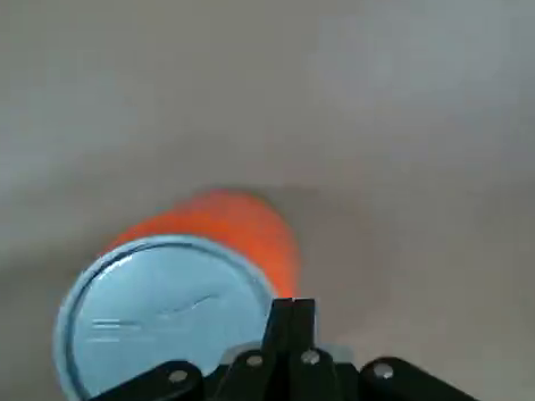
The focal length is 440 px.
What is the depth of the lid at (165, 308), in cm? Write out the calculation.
True size ~ 15.9 cm
Endpoints: (54, 333), (269, 285)
Apparent size = sqrt((269 - 54)**2 + (333 - 285)**2) = 220 px
Distance = focal length * true size / apparent size = 440 * 15.9 / 220 = 31.8 cm
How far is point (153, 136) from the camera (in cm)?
50.8
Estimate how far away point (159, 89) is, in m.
0.505
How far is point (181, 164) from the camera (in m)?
0.512
